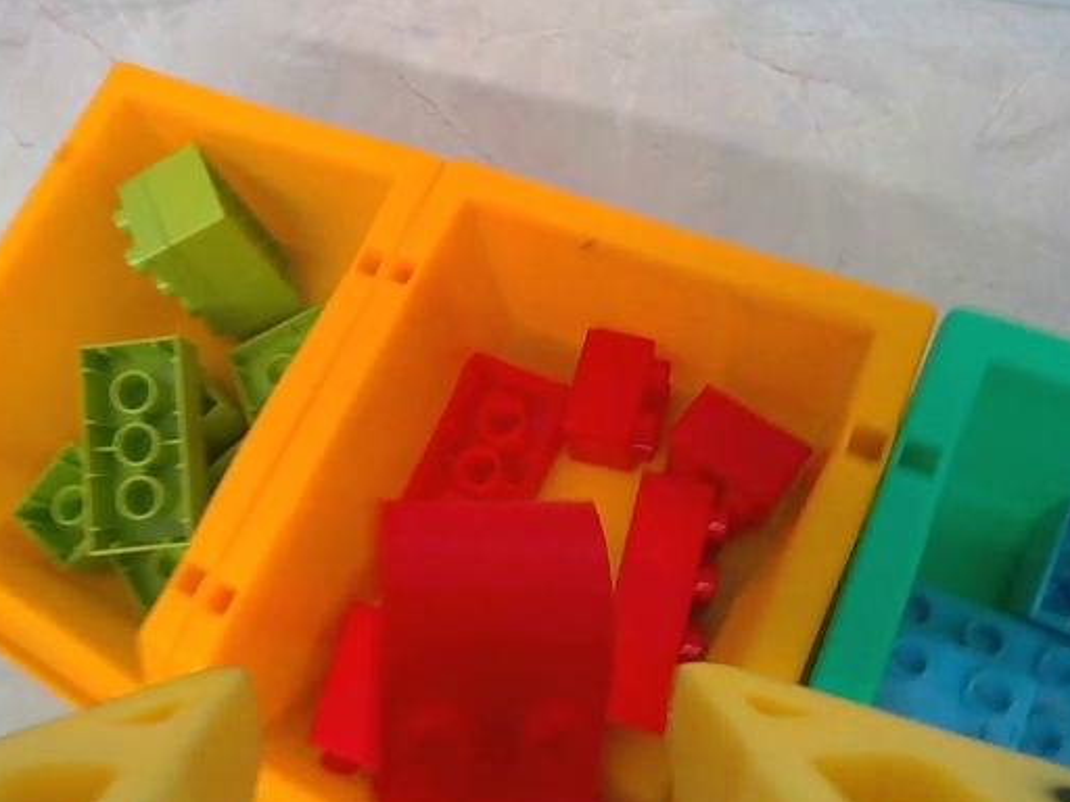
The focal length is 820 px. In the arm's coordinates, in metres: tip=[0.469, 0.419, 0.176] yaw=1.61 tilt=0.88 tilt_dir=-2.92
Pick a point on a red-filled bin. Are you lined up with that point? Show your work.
Red-filled bin: at (688, 262)
Going straight down, the gripper lands at: (580, 730)
Offset right in the image ~ 0.039 m
Offset up in the image ~ 0.098 m
Image right, in the arm's axes = (cos(yaw), sin(yaw)) = (cos(1.61), sin(1.61)) = (-0.039, 0.999)
Image up, in the arm's axes = (-sin(yaw), cos(yaw)) = (-0.999, -0.039)
Move = offset right * image right + offset up * image up = 0.039 * (-0.039, 0.999) + 0.098 * (-0.999, -0.039) = (-0.099, 0.035) m
Goal = tip + move = (0.469, 0.419) + (-0.099, 0.035) = (0.370, 0.454) m
Length of the move = sqrt((-0.099)**2 + 0.035**2) = 0.105 m
Lined up (within 0.02 m)? 0.105 >= 0.02, so no
